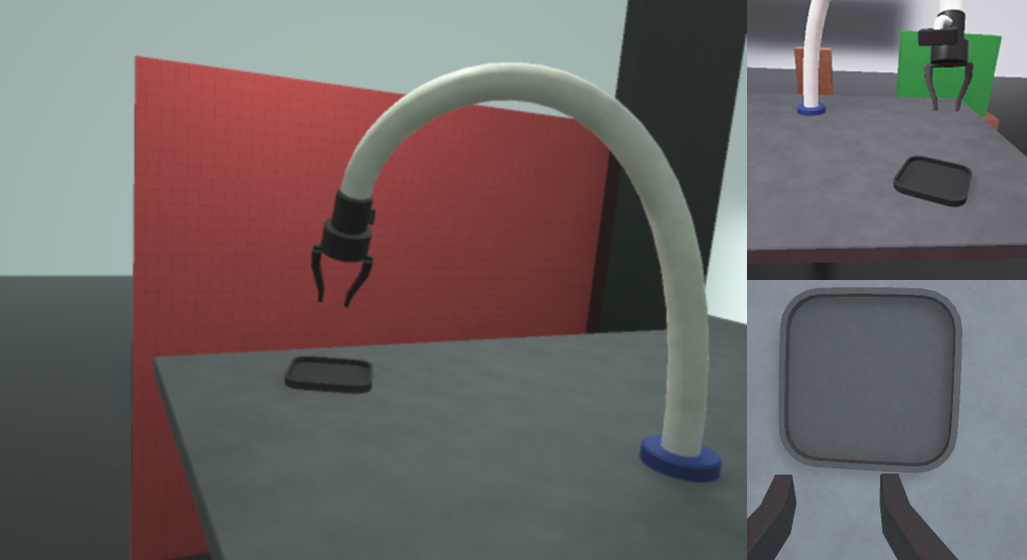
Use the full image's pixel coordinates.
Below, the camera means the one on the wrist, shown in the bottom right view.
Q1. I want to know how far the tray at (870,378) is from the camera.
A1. Depth: 24.6 centimetres.

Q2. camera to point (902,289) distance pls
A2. Maybe 22.6 centimetres.

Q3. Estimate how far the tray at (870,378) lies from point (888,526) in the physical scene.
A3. roughly 15.5 centimetres

